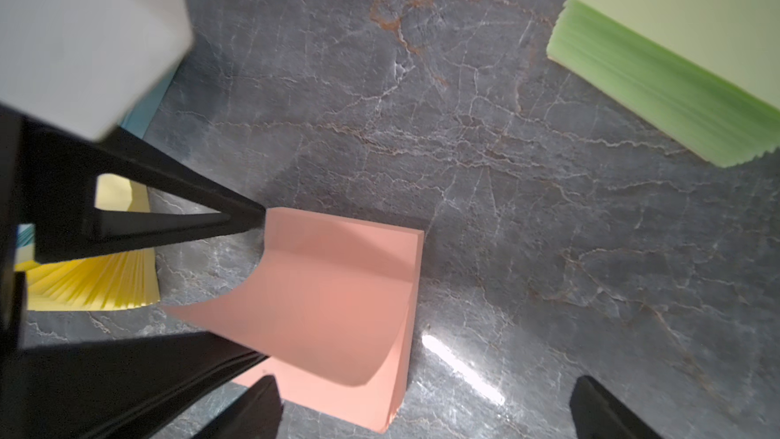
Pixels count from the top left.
**The green page at column 750, row 22, left of the hand or right of it?**
Right

**Does the hand have to go higher or lower in its camera image to point at the green page at column 750, row 22?**
Up

**How far does the arm still need to advance before the fingertips are even with the green page at column 750, row 22?**
5.2cm

